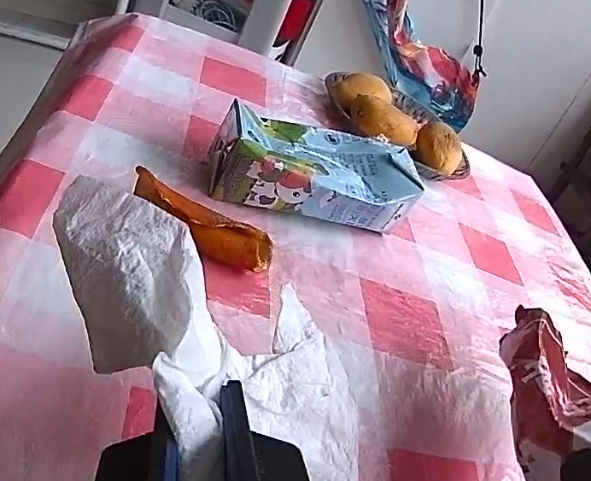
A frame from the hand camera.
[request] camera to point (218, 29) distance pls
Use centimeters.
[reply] 117.6
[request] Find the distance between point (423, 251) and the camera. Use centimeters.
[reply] 35.7
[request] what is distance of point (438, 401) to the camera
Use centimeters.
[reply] 25.4
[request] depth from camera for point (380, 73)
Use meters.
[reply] 1.289
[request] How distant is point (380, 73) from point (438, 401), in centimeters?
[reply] 116.1
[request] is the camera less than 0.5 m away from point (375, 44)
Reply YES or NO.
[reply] NO
